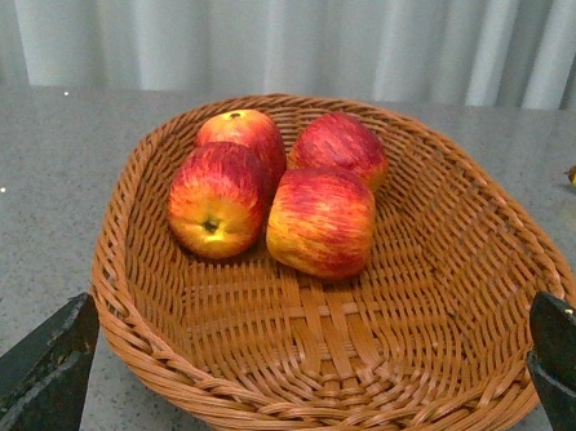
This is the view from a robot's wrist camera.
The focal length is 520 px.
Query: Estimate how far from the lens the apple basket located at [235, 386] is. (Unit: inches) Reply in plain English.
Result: The distance between the lens and the apple basket located at [235, 386] is 7.3 inches.
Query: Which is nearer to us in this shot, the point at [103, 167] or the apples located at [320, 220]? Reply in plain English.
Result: In the depth comparison of the point at [103, 167] and the apples located at [320, 220], the closer one is the apples located at [320, 220].
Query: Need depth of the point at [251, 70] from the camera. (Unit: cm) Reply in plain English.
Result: The distance between the lens and the point at [251, 70] is 66.4 centimetres.
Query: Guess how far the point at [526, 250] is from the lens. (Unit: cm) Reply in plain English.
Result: The distance from the camera to the point at [526, 250] is 27.8 centimetres.
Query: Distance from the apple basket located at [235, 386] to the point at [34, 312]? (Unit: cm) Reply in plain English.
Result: Straight-line distance, the point at [34, 312] to the apple basket located at [235, 386]: 17.5 centimetres.
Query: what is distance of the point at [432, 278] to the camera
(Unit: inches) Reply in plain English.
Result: Along the camera's viewing axis, the point at [432, 278] is 13.3 inches out.
